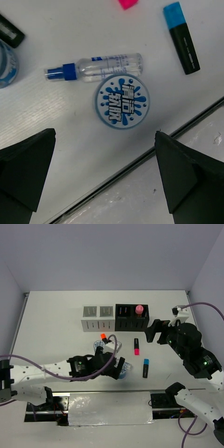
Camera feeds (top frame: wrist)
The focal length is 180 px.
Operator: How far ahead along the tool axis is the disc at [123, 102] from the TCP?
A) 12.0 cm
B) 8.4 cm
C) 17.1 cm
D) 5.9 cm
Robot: D) 5.9 cm
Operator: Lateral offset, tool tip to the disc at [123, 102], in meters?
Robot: right 0.019 m
